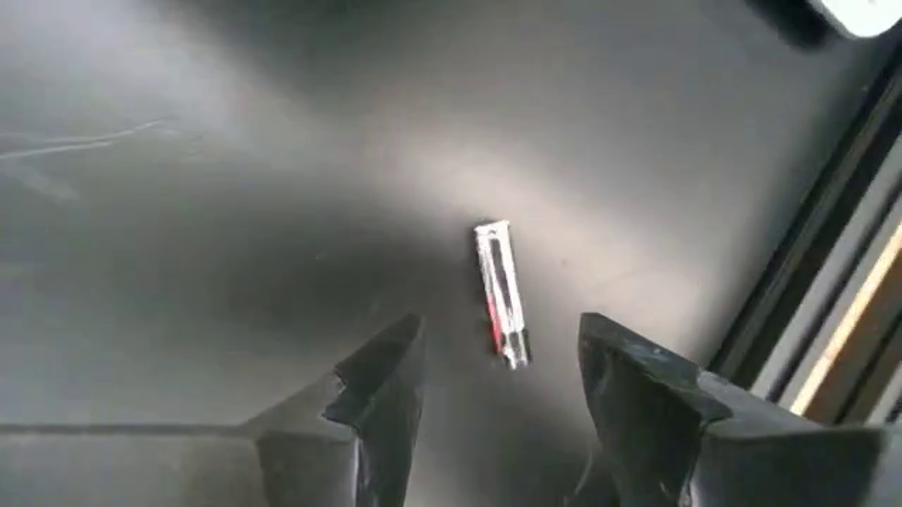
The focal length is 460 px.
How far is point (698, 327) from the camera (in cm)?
15.4
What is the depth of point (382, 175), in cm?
12.3
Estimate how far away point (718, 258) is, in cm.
15.2
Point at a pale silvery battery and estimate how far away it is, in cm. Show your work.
Pixel: (493, 233)
Endpoints: (491, 224), (515, 368)
Size in pixels = √((515 - 491)² + (368 - 224)²) = 146 px
Real size ≈ 4.5 cm
Depth = focal length × real size / size in pixels = 460 × 4.5 / 146 = 14.2 cm
